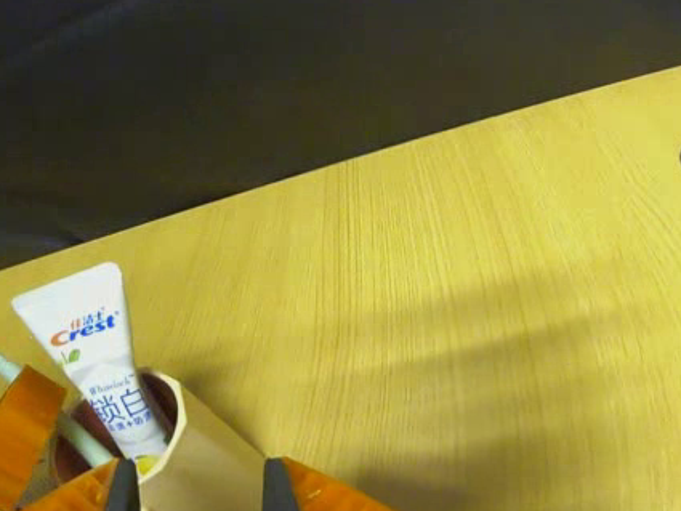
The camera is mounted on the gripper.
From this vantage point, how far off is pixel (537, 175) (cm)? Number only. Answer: 33.7
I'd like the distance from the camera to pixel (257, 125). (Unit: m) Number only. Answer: 0.412
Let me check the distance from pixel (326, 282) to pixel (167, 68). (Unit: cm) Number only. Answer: 21.8
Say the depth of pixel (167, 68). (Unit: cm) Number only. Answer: 35.3
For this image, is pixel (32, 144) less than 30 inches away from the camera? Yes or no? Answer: yes
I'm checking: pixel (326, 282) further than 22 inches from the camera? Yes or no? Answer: no
